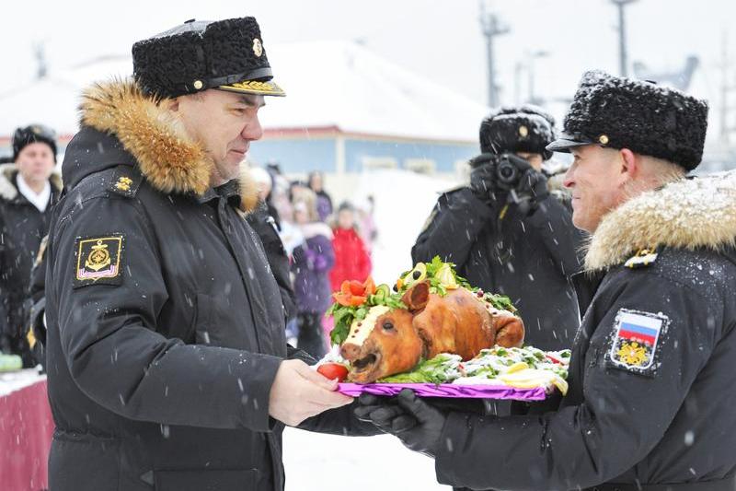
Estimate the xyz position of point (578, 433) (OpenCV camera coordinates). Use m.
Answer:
(0.50, 0.45, 2.21)

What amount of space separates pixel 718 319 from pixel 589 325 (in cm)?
31

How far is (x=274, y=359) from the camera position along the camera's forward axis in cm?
238

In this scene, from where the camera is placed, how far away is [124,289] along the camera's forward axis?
2.30 meters

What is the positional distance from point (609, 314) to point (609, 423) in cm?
27

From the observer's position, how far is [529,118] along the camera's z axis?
4.60 meters

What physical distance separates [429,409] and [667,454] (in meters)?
0.59

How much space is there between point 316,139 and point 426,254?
21752 millimetres

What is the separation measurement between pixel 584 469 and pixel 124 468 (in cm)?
119

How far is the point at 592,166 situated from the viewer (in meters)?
2.56

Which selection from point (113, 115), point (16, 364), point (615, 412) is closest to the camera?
point (615, 412)

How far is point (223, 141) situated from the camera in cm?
277

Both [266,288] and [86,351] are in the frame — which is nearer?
[86,351]

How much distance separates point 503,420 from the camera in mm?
2365

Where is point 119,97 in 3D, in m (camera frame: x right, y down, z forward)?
(-0.71, -0.43, 2.64)

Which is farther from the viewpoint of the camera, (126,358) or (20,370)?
(20,370)

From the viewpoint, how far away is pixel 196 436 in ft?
8.27

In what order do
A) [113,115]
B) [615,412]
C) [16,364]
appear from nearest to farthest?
[615,412] → [113,115] → [16,364]

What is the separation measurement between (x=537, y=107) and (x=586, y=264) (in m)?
2.47

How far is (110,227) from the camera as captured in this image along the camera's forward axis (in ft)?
7.84

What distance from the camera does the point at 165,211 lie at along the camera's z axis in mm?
2543

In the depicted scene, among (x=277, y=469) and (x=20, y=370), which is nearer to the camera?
(x=277, y=469)

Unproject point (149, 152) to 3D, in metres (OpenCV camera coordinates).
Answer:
(-0.60, -0.26, 2.53)
